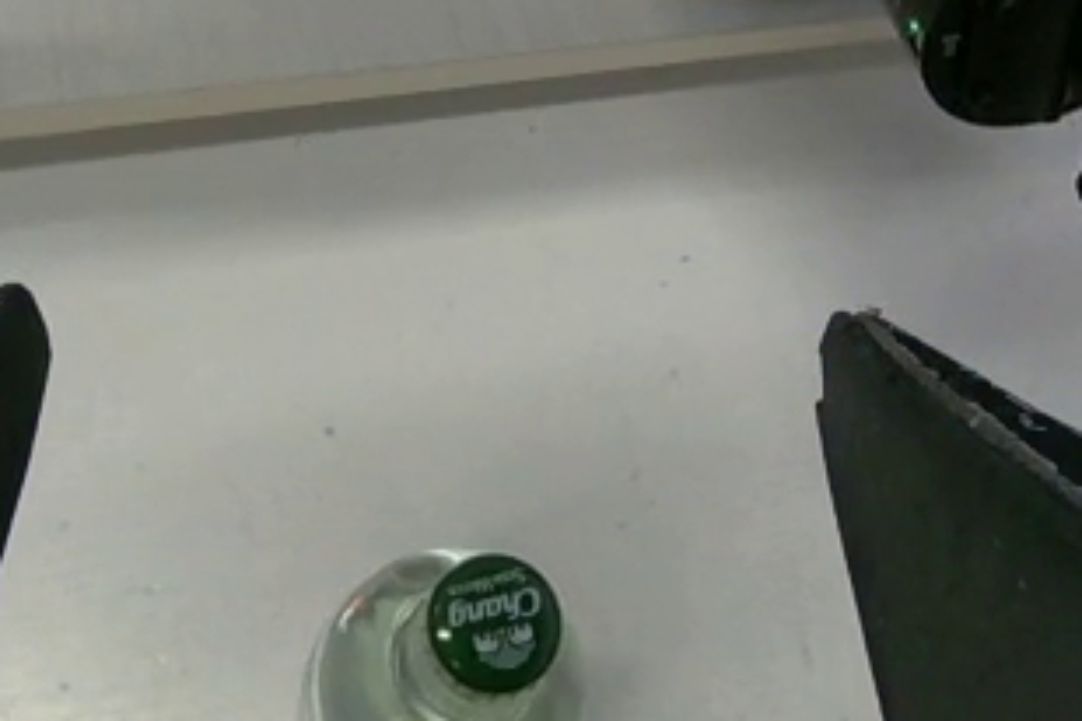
The width across the green cap at (491, 617) works out to three centimetres.
